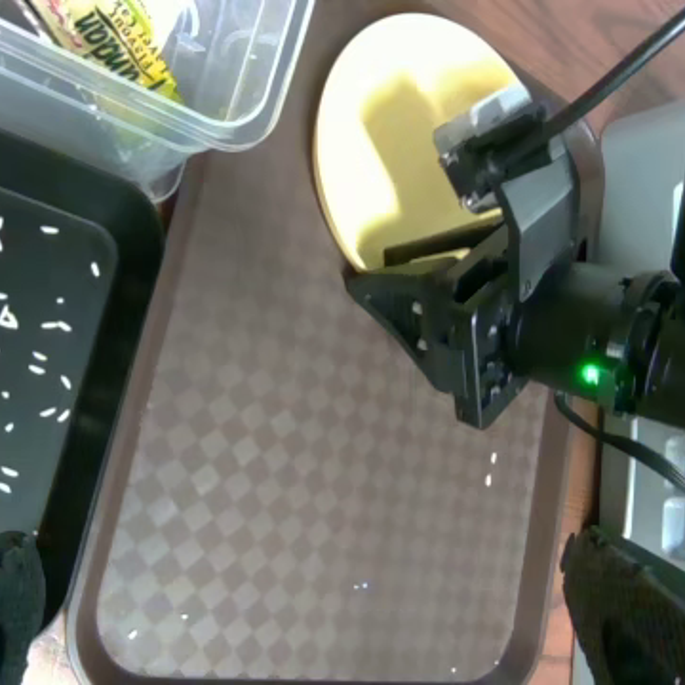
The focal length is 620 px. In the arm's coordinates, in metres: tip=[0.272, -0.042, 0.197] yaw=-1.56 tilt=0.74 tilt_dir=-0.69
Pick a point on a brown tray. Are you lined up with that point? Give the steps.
Brown tray: pixel (322, 548)
Spot straight below the gripper: (61, 454)
Error right in the image ≈ 0.136 m
Error up in the image ≈ -0.055 m
Image right, in the arm's axes = (cos(yaw), sin(yaw)) = (cos(-1.56), sin(-1.56)) = (0.011, -1.000)
Image up, in the arm's axes = (-sin(yaw), cos(yaw)) = (1.000, 0.011)
Move = error right · image right + error up · image up = 0.136 · (0.011, -1.000) + (-0.055) · (1.000, 0.011) = (-0.054, -0.137) m
New position = tip + move = (0.272, -0.042) + (-0.054, -0.137) = (0.218, -0.179) m
Distance to move = √((-0.054)² + (-0.137)²) = 0.147 m
Lined up (within 0.02 m)? 0.147 ≥ 0.02, so no
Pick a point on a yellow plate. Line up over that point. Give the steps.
Yellow plate: pixel (419, 67)
Spot straight below the gripper: (61, 454)
Error right in the image ≈ 0.196 m
Error up in the image ≈ 0.229 m
Image right, in the arm's axes = (cos(yaw), sin(yaw)) = (cos(-1.56), sin(-1.56)) = (0.011, -1.000)
Image up, in the arm's axes = (-sin(yaw), cos(yaw)) = (1.000, 0.011)
Move = error right · image right + error up · image up = 0.196 · (0.011, -1.000) + 0.229 · (1.000, 0.011) = (0.231, -0.193) m
New position = tip + move = (0.272, -0.042) + (0.231, -0.193) = (0.503, -0.235) m
Distance to move = √(0.231² + (-0.193)²) = 0.301 m
Lined up already (within 0.02 m)? 0.301 ≥ 0.02, so no
